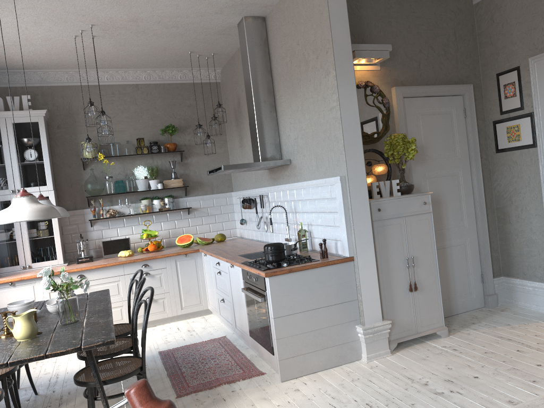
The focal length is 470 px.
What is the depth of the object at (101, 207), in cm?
616.5
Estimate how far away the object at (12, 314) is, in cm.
300.7
